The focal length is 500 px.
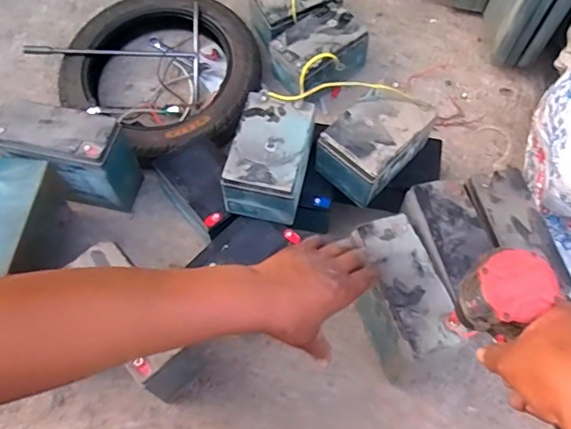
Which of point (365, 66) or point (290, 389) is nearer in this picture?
point (290, 389)

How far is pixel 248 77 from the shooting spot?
34.15 inches

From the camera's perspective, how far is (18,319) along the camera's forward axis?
31.9 centimetres

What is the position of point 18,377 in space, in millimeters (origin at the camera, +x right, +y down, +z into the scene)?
(-167, 102, 321)

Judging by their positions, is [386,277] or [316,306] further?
[386,277]

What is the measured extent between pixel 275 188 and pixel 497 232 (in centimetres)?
29.0

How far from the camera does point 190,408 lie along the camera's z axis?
28.05 inches

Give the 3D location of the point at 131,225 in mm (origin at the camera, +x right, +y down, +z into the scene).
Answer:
(-251, 17, 822)

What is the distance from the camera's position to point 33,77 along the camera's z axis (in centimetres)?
95.2

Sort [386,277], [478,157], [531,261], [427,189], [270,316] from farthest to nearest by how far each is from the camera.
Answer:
1. [478,157]
2. [427,189]
3. [386,277]
4. [270,316]
5. [531,261]

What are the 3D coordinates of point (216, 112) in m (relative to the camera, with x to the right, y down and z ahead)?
(-0.117, -0.173, 0.845)

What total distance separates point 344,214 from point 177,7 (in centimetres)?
50.8

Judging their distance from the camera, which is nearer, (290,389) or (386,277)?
(386,277)

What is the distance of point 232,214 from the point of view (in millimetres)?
734

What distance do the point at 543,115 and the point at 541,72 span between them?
248 mm

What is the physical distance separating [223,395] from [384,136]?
0.42 meters

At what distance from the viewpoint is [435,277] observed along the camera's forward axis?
61.5 cm

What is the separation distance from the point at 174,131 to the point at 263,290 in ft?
1.50

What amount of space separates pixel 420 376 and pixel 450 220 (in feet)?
0.78

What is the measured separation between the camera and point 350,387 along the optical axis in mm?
727

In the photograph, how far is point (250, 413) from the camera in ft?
2.33

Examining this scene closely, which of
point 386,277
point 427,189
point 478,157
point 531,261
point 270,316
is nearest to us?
point 531,261

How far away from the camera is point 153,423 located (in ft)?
2.31
